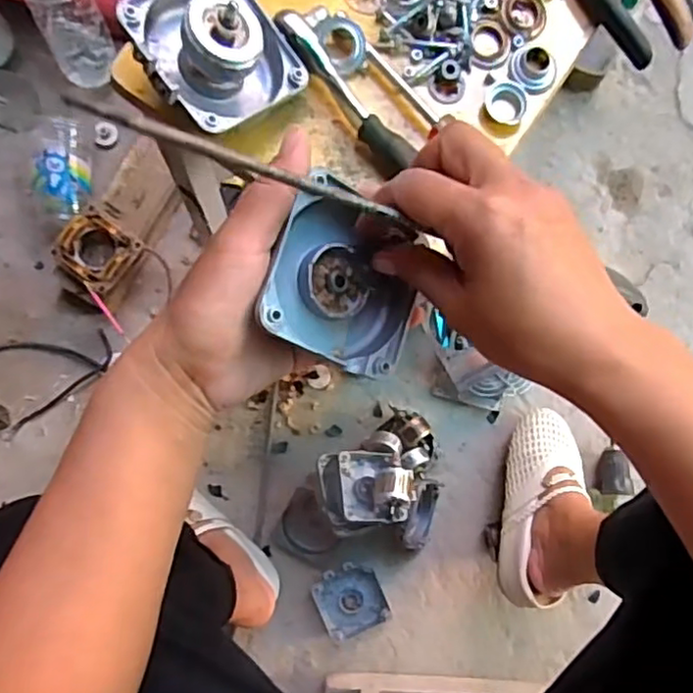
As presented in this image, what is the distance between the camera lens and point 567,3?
46.5 cm

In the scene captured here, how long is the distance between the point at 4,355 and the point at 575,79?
831 mm

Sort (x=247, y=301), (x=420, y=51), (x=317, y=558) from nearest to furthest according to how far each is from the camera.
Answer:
(x=247, y=301)
(x=420, y=51)
(x=317, y=558)

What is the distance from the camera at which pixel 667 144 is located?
2.959ft

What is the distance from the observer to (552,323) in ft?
0.889

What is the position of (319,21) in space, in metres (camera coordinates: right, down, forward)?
(-0.014, -0.198, 0.443)

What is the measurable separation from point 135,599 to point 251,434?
1.737ft

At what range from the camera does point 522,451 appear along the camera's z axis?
30.55 inches

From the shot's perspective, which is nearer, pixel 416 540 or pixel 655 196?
pixel 416 540

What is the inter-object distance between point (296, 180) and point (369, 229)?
0.061 m

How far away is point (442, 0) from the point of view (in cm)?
45.2

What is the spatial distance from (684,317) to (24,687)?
85.1 centimetres

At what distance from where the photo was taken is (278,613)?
801 millimetres

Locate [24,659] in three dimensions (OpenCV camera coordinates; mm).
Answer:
(-141, 141, 279)

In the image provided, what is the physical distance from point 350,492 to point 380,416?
13.1 cm

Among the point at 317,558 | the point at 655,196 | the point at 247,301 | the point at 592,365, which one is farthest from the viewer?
the point at 655,196

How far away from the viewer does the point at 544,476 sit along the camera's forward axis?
737 millimetres

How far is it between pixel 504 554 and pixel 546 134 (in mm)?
565

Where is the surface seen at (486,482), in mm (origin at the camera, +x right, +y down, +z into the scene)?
(191, 189, 828)

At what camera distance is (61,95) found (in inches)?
35.11

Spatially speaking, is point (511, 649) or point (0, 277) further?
point (0, 277)

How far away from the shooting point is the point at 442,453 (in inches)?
32.84

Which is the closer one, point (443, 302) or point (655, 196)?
point (443, 302)
